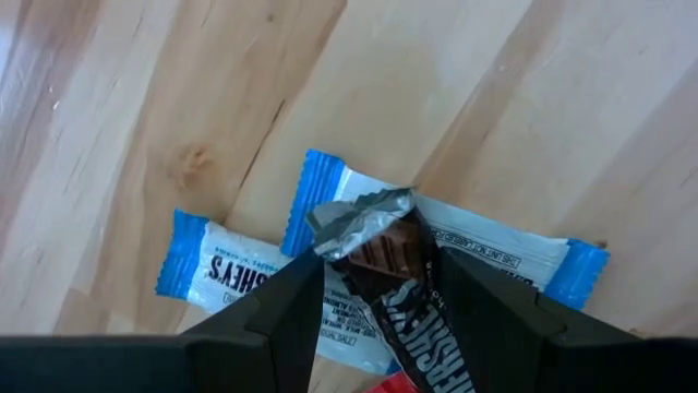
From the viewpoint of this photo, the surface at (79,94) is 0.11 meters away.
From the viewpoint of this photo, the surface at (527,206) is 0.11 meters away.
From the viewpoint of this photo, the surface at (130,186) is 0.12 meters away.
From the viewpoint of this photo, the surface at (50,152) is 0.12 meters away.
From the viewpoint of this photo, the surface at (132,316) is 0.14 meters away.
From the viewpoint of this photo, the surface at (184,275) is 0.12 meters away.
